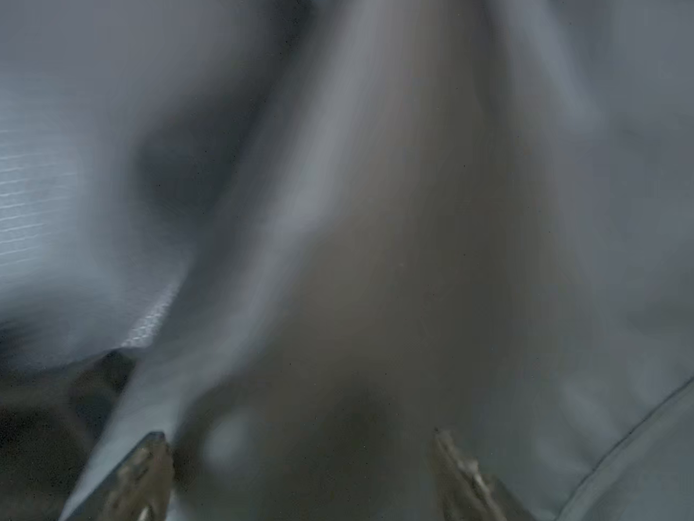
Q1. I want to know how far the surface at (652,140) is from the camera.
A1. ~15.6 cm

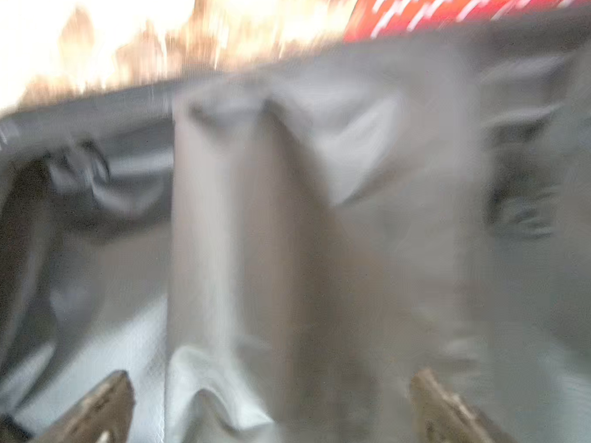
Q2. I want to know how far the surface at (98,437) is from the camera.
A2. ~7.5 cm

